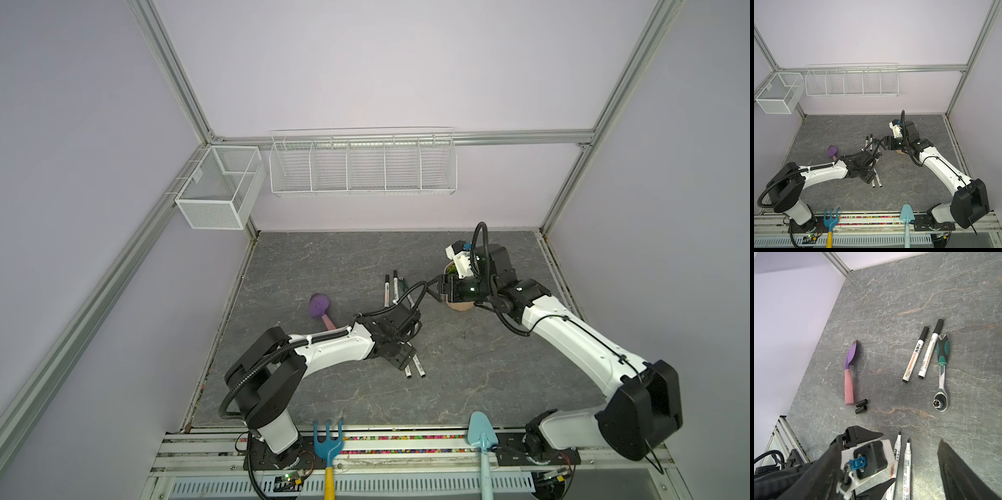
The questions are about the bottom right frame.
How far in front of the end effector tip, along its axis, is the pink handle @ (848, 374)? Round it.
about 31 cm
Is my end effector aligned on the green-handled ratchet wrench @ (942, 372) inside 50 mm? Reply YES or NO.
NO
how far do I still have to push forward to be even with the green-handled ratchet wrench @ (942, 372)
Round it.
about 19 cm
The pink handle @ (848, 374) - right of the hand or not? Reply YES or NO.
NO
